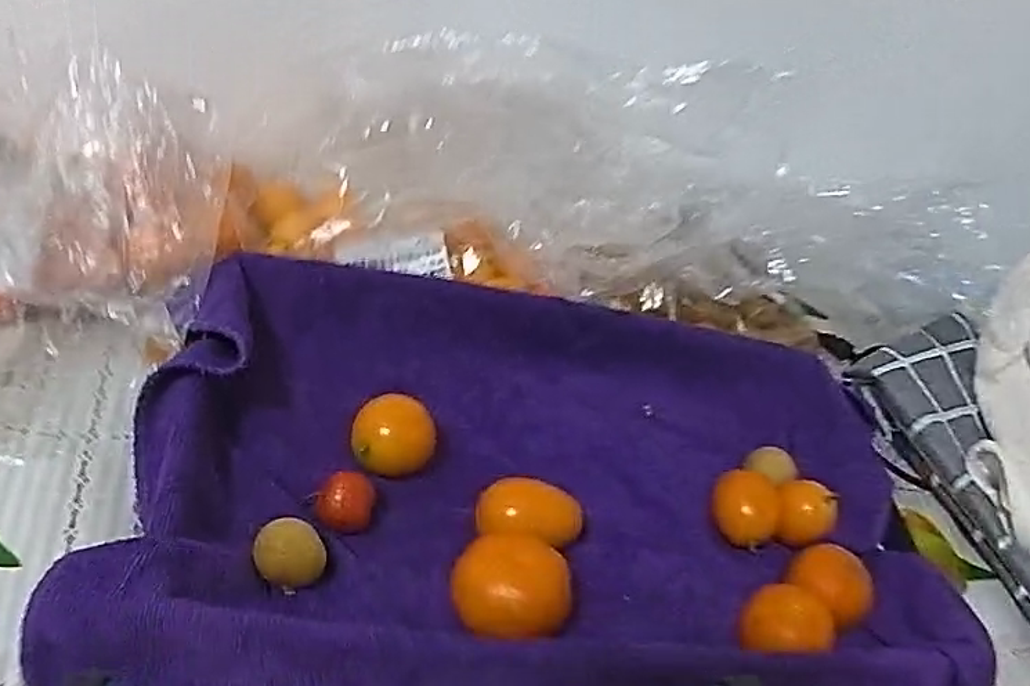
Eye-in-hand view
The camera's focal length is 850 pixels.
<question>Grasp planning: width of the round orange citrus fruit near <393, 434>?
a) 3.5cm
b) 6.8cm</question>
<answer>a)</answer>
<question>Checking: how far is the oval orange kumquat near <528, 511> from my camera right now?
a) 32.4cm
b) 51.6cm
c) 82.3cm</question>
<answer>a)</answer>
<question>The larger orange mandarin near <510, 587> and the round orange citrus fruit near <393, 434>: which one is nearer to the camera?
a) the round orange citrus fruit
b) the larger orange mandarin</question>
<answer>b)</answer>
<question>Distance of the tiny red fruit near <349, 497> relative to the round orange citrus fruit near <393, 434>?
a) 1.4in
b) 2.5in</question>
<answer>a)</answer>
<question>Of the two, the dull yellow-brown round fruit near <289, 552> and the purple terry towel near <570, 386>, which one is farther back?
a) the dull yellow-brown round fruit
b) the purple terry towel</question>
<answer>b)</answer>
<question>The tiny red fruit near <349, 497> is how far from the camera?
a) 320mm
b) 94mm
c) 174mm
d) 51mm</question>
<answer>a)</answer>
